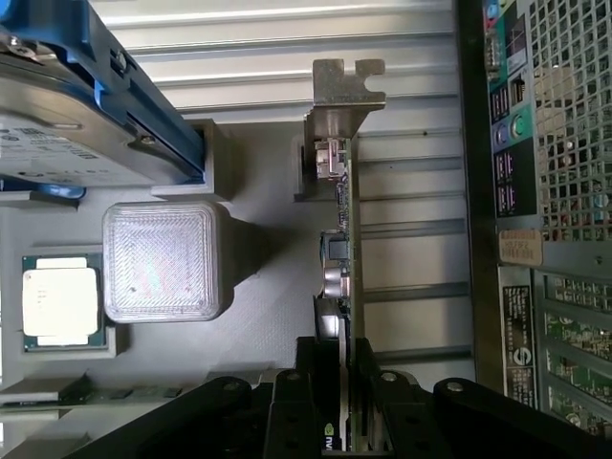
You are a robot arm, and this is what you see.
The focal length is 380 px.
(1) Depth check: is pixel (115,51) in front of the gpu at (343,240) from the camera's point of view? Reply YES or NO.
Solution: YES.
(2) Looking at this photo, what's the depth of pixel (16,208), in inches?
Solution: 8.8 in.
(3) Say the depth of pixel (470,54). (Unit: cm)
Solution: 21.5 cm.
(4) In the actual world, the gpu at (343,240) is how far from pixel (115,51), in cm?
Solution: 10.4 cm.
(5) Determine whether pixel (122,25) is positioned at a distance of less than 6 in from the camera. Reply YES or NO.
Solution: NO.
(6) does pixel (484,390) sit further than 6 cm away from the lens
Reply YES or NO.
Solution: YES.
